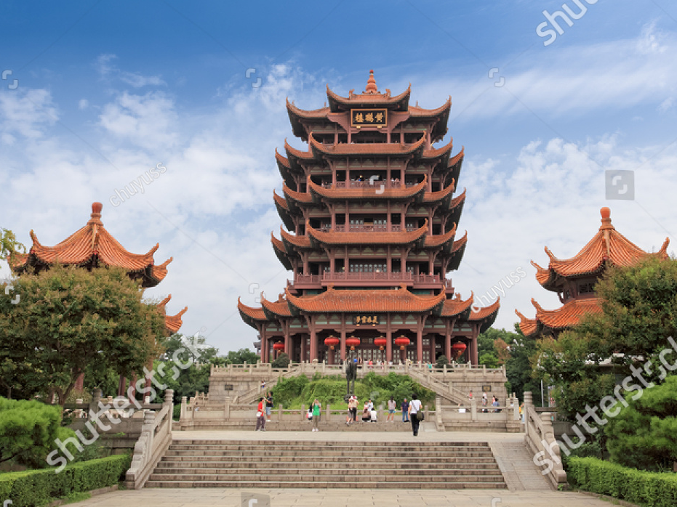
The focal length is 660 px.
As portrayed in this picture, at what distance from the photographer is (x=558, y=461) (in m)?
17.6

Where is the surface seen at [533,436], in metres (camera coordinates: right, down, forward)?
(5.79, 5.42, 19.45)

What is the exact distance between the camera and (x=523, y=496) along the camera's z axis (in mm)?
16200

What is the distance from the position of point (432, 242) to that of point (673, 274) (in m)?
30.3

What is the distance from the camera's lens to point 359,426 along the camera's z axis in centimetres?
2621

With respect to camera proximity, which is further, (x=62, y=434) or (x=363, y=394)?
(x=363, y=394)

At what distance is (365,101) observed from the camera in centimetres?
5002

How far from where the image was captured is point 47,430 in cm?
1420

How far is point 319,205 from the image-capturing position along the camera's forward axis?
49.6 meters

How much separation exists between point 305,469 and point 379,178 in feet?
109

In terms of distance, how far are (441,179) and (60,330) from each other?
1545 inches

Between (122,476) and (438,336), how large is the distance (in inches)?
1234

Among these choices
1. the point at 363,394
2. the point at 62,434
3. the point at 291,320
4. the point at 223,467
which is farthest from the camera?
the point at 291,320

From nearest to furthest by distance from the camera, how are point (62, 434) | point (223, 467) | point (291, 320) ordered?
point (62, 434) → point (223, 467) → point (291, 320)

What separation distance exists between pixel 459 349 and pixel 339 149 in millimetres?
16993

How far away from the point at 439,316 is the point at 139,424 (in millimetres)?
27369

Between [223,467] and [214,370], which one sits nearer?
[223,467]

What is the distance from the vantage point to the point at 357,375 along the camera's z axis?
35452 mm

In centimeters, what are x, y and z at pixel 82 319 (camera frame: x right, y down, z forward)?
(-668, 172, 1761)

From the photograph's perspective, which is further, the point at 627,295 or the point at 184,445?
the point at 184,445

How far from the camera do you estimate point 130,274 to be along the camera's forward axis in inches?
1209

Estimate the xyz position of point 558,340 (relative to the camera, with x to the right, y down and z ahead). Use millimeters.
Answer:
(6202, 2433, 18280)

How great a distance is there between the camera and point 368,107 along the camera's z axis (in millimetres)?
49851
